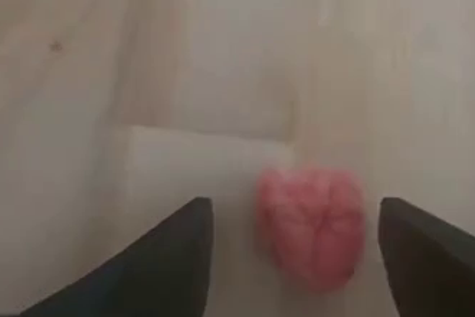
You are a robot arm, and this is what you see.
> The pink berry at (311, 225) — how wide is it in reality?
2.6 cm.
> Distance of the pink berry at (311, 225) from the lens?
10.9 cm.
